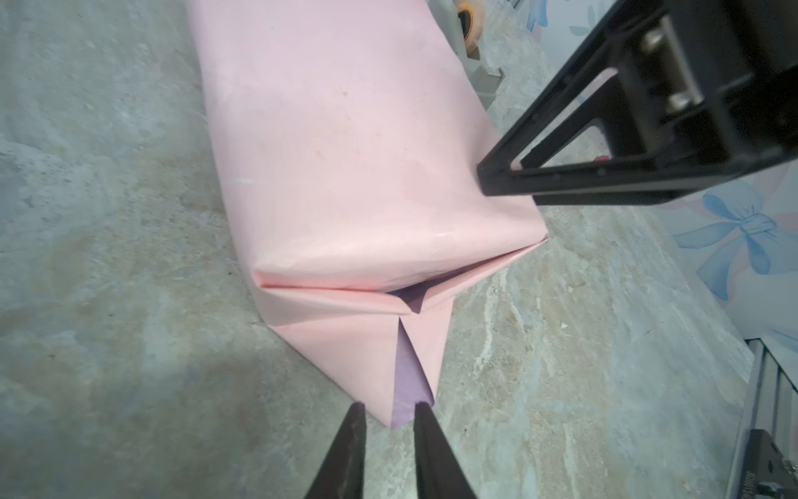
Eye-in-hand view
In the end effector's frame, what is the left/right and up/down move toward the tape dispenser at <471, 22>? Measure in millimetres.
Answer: Right 79 mm, then up 156 mm
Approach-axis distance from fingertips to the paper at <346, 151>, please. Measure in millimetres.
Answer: 46 mm
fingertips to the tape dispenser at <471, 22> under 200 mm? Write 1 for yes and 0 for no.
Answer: 0
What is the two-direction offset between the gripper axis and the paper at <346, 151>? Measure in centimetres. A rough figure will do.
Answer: Left 2 cm, then up 7 cm
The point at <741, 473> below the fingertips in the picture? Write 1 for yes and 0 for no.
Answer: 1
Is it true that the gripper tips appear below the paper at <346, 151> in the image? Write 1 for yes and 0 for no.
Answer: 1
